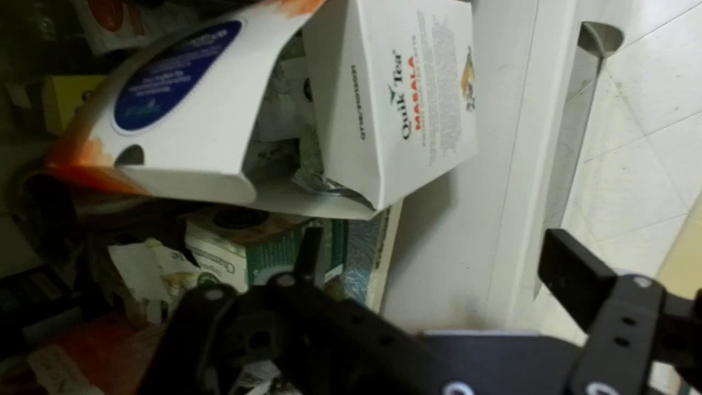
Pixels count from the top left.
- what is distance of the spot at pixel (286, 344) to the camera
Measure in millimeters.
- 117 mm
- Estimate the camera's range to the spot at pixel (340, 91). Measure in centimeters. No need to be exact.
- 18 cm
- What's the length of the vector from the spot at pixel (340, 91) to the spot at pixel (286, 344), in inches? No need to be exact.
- 4 in
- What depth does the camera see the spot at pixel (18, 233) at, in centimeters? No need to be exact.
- 35 cm
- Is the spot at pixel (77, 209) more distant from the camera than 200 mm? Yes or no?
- yes
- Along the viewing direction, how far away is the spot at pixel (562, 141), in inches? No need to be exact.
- 19 in
